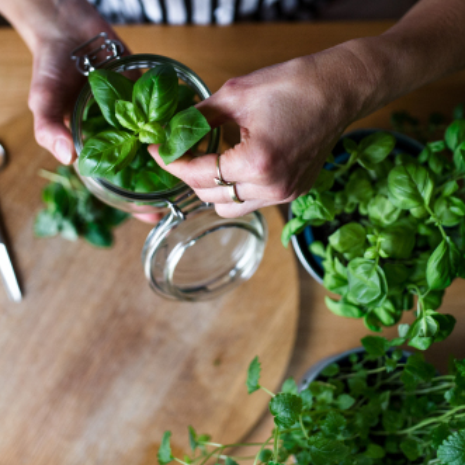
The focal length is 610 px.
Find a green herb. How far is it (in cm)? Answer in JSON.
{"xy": [398, 226], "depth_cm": 41.1}
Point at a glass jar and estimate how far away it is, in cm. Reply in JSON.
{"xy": [188, 219], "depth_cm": 44.3}
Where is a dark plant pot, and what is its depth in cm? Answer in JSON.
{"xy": [342, 153], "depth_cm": 47.2}
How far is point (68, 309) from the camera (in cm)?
54.1
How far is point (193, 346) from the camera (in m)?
0.537
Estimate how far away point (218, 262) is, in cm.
51.9
